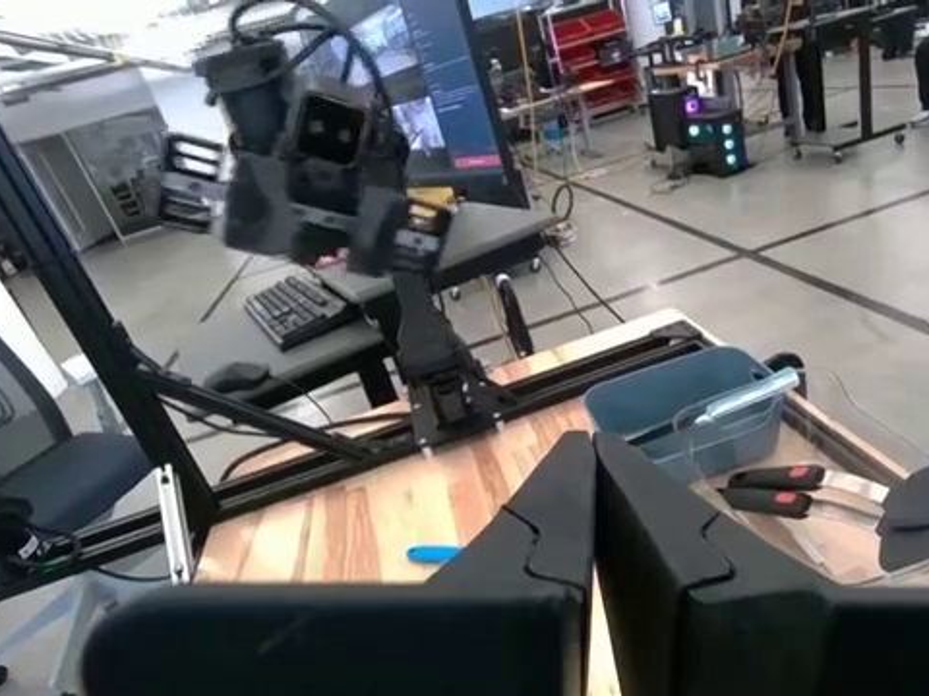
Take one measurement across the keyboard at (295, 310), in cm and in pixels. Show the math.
Actual size: about 15.1 cm
Opposite edges: (262, 327), (329, 294)
Size in the image = sqrt((329 - 262)^2 + (327 - 294)^2) = 75 px
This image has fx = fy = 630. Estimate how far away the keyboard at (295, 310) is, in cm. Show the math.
Depth = focal length * actual size / size in the image = 630 * 15.1 / 75 = 126.8 cm
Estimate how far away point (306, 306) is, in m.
1.305
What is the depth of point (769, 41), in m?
4.956
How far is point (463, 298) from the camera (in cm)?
377.4
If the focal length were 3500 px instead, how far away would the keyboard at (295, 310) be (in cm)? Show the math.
Depth = focal length * actual size / size in the image = 3500 * 15.1 / 75 = 704.7 cm
